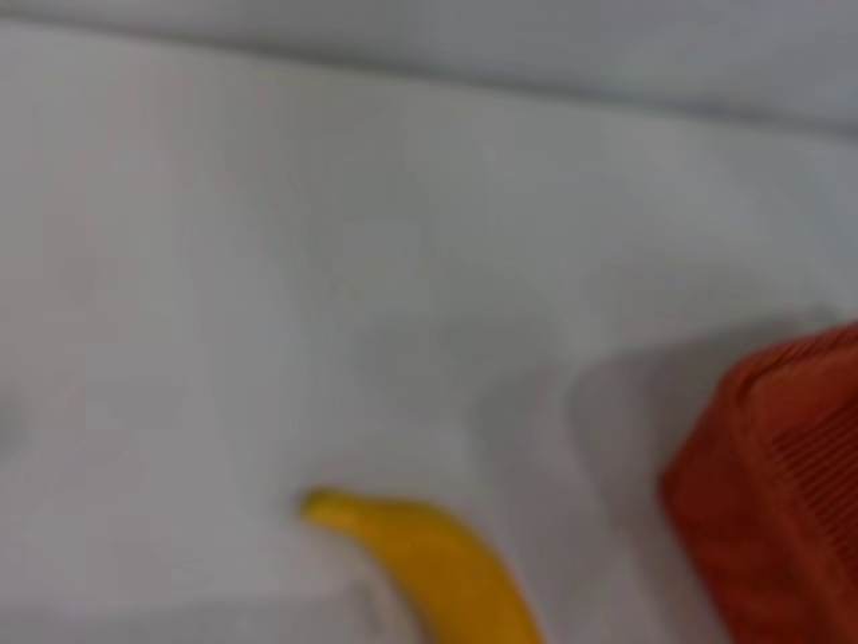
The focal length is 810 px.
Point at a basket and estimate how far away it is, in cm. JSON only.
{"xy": [778, 483], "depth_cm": 34.4}
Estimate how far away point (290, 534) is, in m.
0.347
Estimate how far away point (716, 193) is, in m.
0.610
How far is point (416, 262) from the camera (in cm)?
44.4
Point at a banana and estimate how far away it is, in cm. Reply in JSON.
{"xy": [436, 564], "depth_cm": 35.0}
